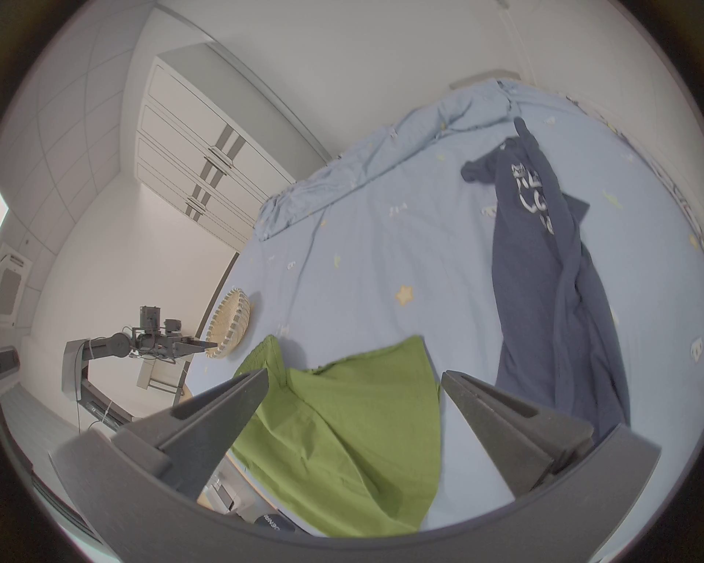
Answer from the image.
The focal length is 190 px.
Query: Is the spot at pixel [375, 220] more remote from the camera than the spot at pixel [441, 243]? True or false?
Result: true
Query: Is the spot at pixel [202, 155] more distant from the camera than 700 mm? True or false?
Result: true
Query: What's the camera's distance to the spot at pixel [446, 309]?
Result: 261 mm from the camera.
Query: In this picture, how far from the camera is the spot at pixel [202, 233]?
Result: About 2173 mm.
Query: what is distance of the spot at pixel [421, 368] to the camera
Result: Close to 233 mm.
